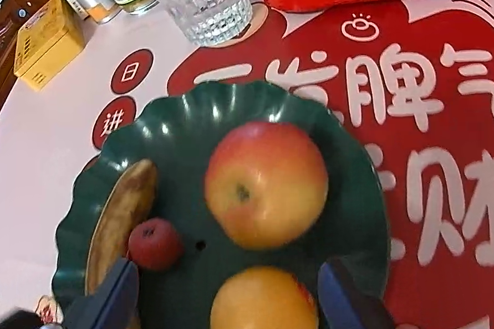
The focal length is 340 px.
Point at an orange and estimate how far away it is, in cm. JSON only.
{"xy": [262, 318], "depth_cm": 14.3}
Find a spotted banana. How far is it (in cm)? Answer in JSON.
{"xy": [121, 204], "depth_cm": 22.5}
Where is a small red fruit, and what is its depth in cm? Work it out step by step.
Pixel: (154, 244)
Opposite edges: (138, 224), (169, 267)
Apparent size = √((169 - 138)² + (267 - 224)²) = 53 px
Real size ≈ 3.4 cm
Depth = focal length × real size / apparent size = 340 × 3.4 / 53 = 21.8 cm
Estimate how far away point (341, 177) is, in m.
0.19
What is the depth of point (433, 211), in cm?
17.9
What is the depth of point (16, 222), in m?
0.33
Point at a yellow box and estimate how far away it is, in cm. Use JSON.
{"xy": [49, 49], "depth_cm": 39.7}
